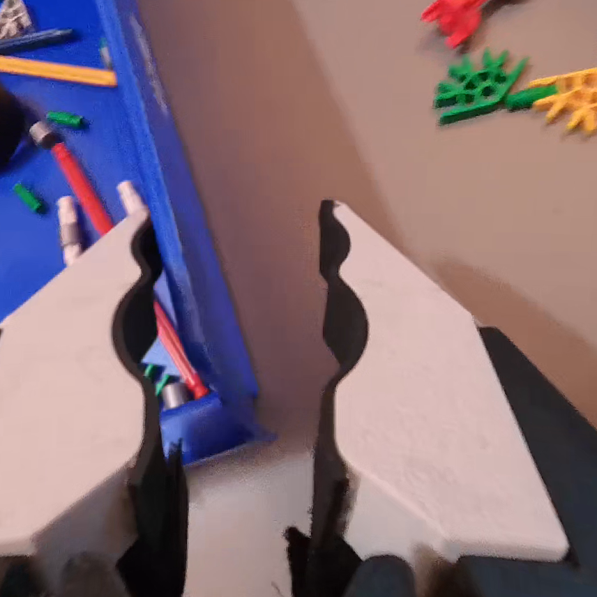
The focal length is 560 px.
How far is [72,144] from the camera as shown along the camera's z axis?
0.240 meters

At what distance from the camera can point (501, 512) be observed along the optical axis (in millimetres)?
69

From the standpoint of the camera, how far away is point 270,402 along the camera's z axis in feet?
0.676

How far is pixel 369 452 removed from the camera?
0.244 feet

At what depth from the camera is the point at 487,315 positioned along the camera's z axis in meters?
0.201

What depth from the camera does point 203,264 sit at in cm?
16.3

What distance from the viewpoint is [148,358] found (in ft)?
0.696

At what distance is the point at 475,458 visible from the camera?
0.075 m

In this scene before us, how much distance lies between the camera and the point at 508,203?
0.207 m
